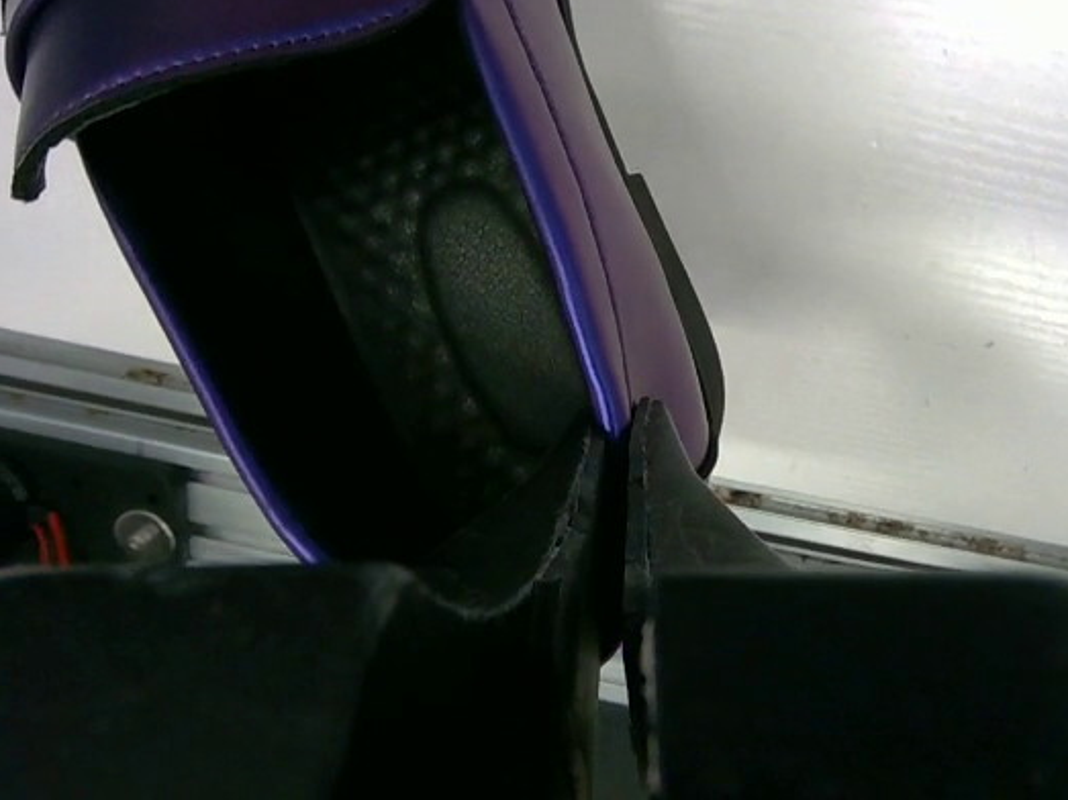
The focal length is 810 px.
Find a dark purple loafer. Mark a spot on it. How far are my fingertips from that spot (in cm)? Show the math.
Where the fingertips would meet: at (622, 420), depth: about 14.9 cm
Dark purple loafer: at (290, 29), depth: about 12.1 cm
Forward = object depth - fingertip depth = 12.1 - 14.9 = -2.8 cm
Right of the fingertips: about -4.9 cm
Down from the fingertips: about -6.3 cm
Distance = sqrt(forward^2 + right^2 + down^2) = sqrt((-2.8)^2 + (-4.9)^2 + (-6.3)^2) = 8.5 cm
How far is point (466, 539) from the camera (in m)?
0.084
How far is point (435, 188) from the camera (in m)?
0.194
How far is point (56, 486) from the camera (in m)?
0.379
